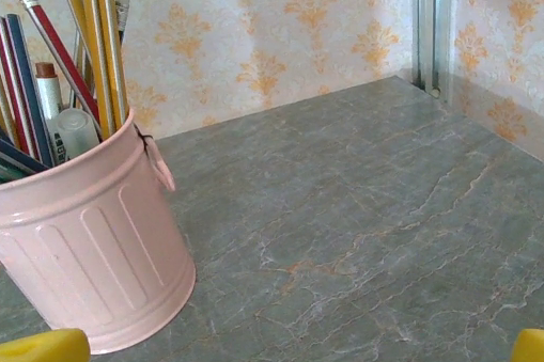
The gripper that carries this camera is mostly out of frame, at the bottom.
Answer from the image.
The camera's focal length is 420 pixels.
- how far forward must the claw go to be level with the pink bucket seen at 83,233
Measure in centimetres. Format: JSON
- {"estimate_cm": 9.8}
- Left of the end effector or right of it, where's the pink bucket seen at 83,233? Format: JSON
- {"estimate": "left"}
